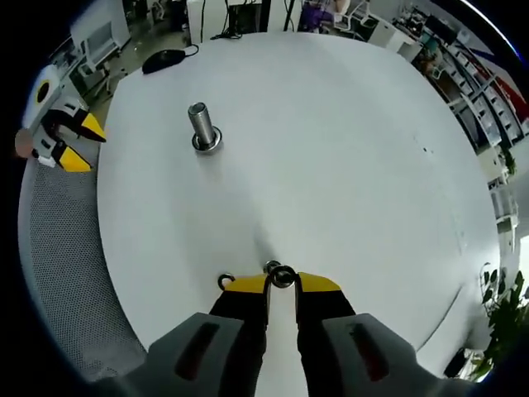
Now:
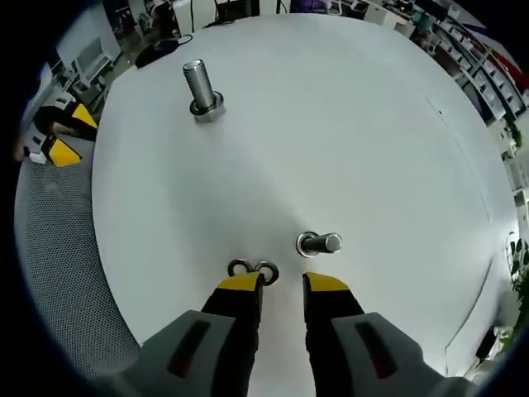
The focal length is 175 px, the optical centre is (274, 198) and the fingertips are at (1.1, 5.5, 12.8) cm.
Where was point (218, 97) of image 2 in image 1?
[218, 134]
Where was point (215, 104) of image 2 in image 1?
[215, 141]
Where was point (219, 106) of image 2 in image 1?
[218, 142]
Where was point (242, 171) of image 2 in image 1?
[234, 203]
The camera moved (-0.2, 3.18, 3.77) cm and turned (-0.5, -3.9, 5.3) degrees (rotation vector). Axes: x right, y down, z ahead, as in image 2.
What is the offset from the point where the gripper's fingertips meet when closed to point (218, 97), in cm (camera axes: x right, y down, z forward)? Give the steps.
Same point in image 1: (218, 134)
Lens distortion: too large to triangulate
Estimated depth: about 15.2 cm
Right of the camera: about -5.8 cm
Down from the camera: about -10.4 cm
Offset = (right, down, depth) - fingertips = (-5.8, -10.4, 15.2) - (1.1, 5.5, 12.8) = (-6.9, -15.9, 2.4) cm
Is that point where the fingertips would close? no
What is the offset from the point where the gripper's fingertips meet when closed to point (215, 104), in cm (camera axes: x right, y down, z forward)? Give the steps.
Same point in image 1: (215, 141)
Lens distortion: too large to triangulate
Estimated depth: about 14.8 cm
Right of the camera: about -5.9 cm
Down from the camera: about -9.2 cm
Offset = (right, down, depth) - fingertips = (-5.9, -9.2, 14.8) - (1.1, 5.5, 12.8) = (-7.0, -14.7, 2.0) cm
Is that point where the fingertips would close? no
